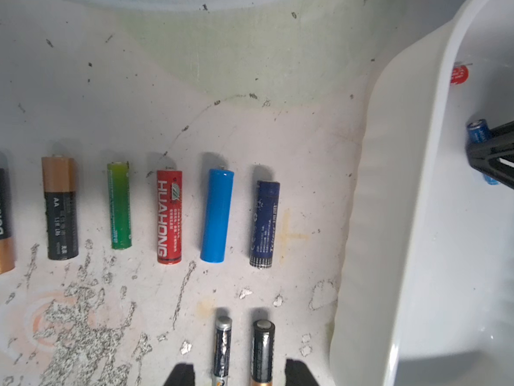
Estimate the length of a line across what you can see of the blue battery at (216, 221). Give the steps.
Physical size ≈ 4.9 cm
Edges: (212, 262), (222, 168)
Size in pixels = √((222 - 212)² + (262 - 168)²) = 95 px
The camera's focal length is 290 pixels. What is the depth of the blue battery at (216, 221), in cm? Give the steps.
Distance = focal length × physical size / size in pixels = 290 × 4.9 / 95 = 15.0 cm
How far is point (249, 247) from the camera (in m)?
0.18
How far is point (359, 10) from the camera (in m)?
0.17
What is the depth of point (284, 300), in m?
0.19
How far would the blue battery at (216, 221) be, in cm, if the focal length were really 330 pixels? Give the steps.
Distance = focal length × physical size / size in pixels = 330 × 4.9 / 95 = 17.0 cm
